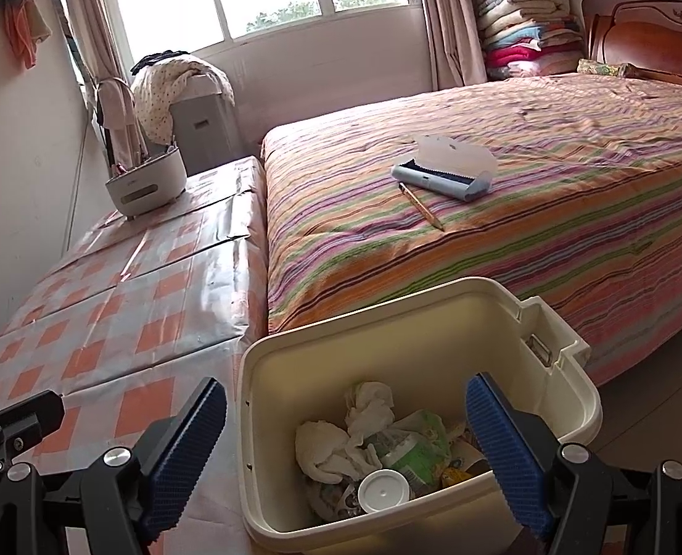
- farther one between point (435, 460) and point (483, 74): point (483, 74)
- point (211, 86) depth: 1925 millimeters
- point (575, 320) distance to camera: 448 millimeters
- farther item, point (303, 57) vs point (267, 383): point (303, 57)
- point (435, 323) camera range: 304 millimeters
- distance from point (211, 86) to point (267, 383): 2141 millimeters
- line length point (435, 460) to point (303, 57): 2809 millimeters
